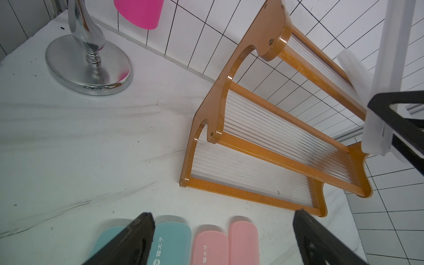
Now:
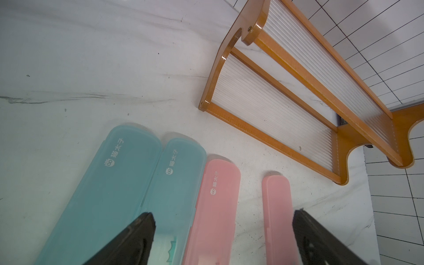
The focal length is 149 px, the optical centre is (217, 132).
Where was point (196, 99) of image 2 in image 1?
[176, 174]
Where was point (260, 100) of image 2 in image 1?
[235, 157]
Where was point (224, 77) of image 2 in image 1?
[200, 145]
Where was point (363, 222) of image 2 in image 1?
[350, 247]
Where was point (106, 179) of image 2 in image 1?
out of view
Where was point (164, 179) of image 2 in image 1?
out of view
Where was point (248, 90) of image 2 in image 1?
[223, 150]
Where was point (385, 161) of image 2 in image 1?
hidden
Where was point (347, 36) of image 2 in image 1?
[300, 85]
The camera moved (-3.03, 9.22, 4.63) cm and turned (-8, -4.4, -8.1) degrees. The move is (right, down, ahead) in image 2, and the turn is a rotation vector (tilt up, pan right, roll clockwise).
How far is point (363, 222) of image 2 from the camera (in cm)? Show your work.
Match in image 1: (350, 247)
Lens distortion: small, but non-square pixels can throw off triangulation
Estimated depth ≈ 51.7 cm
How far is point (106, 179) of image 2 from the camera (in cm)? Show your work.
Match in image 1: out of view, so can't triangulate
Estimated depth ≈ 18.9 cm
